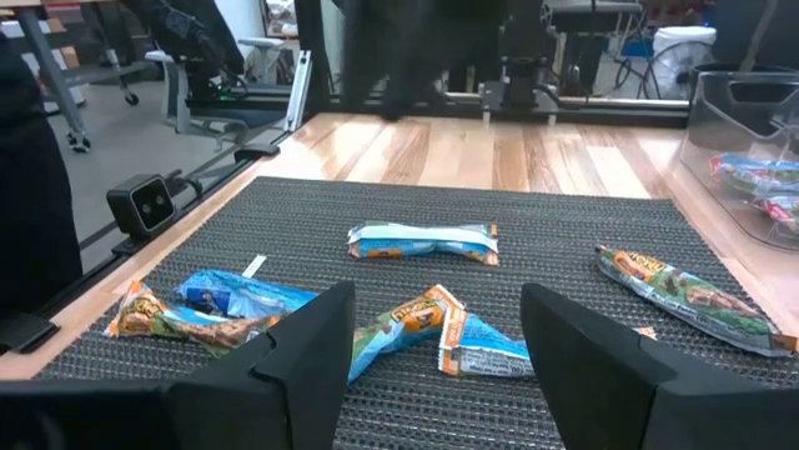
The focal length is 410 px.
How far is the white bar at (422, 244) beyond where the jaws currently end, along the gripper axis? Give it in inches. 8.8 inches.
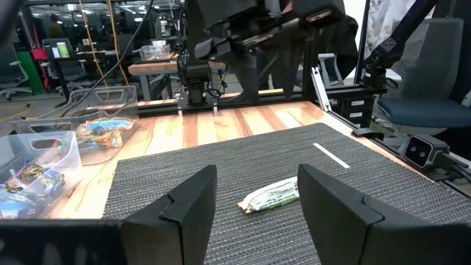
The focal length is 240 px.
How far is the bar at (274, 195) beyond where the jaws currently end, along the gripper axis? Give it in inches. 7.6 inches.
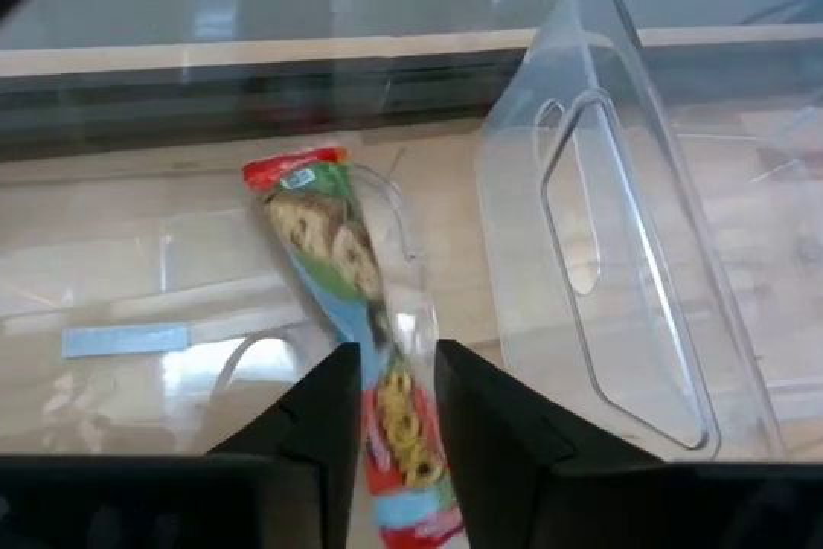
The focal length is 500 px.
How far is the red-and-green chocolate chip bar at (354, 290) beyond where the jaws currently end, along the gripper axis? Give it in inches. 1.9 inches.
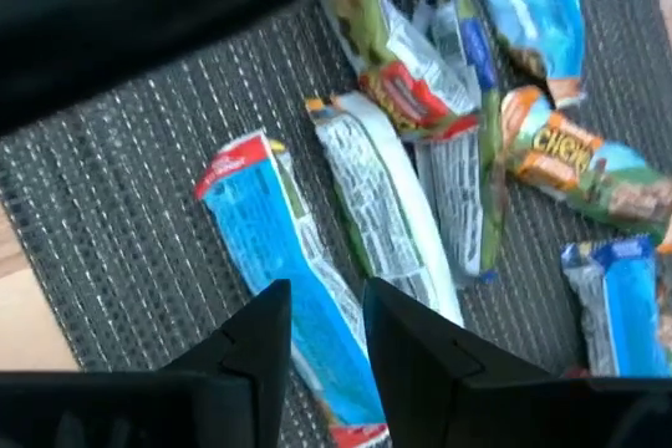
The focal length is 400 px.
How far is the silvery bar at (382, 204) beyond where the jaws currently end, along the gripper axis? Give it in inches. 2.4 inches.
